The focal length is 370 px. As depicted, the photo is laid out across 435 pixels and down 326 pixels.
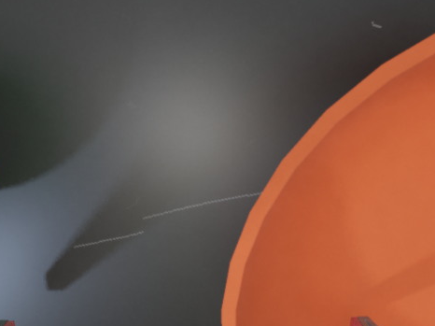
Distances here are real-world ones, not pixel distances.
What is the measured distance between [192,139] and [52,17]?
0.050 metres

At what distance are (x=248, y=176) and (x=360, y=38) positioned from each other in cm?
4.9

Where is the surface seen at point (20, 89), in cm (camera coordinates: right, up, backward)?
(-5.6, 2.1, -10.5)

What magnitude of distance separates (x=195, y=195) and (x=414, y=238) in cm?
6.8

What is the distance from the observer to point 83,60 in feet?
0.336

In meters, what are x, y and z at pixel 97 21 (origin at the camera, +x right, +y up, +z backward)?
(-0.032, 0.038, -0.100)

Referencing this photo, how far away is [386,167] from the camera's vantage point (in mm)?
106

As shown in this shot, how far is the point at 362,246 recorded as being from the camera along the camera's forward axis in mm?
114

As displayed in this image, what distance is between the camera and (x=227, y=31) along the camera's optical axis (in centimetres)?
10.0

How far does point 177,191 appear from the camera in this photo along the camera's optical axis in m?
0.113

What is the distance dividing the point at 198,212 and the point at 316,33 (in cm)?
6.1

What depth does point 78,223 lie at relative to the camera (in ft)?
0.381

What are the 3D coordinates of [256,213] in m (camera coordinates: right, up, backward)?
(0.008, -0.010, -0.072)

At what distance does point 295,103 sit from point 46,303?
105mm

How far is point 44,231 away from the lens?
117 millimetres

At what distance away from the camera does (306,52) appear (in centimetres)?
10.2

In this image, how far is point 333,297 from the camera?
0.118 metres
